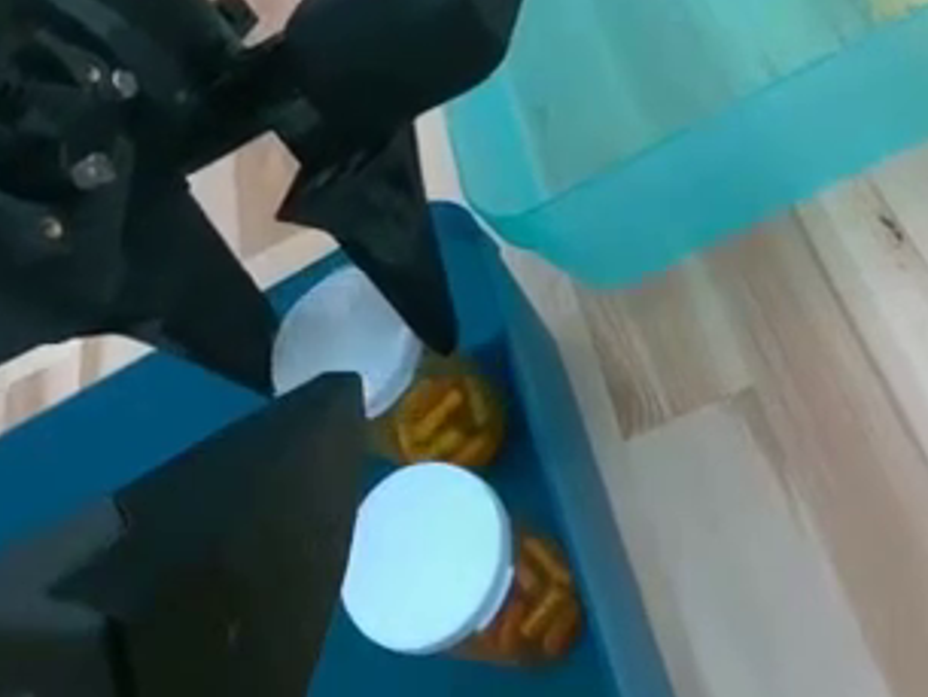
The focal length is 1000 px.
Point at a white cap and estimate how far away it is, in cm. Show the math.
Pixel: (433, 552)
Edges: (427, 464), (427, 652)
Size in the image = 652 − 464 = 188 px
Real size ≈ 4.5 cm
Depth = focal length × real size ÷ size in the image = 1000 × 4.5 ÷ 188 = 23.9 cm
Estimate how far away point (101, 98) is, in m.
0.19
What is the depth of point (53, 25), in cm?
19.9
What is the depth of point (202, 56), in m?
0.22
